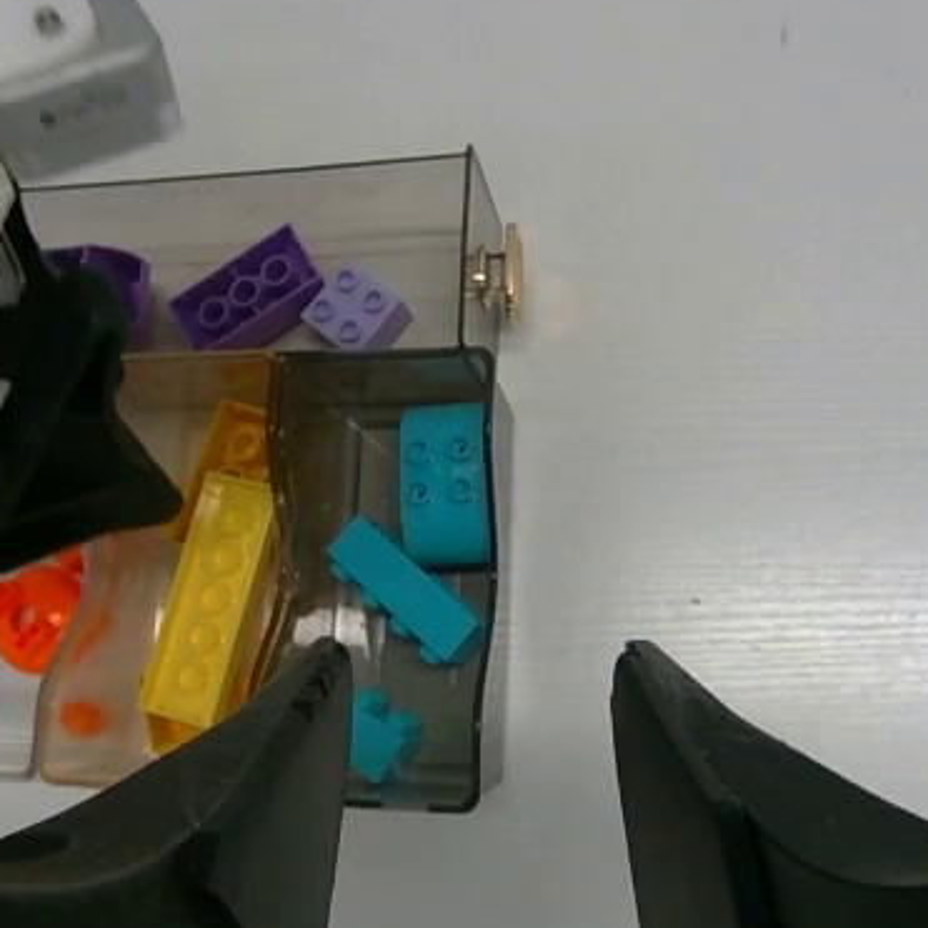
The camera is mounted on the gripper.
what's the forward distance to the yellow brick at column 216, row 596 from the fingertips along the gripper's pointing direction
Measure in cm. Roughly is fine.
15 cm
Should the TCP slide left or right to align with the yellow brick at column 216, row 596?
Left
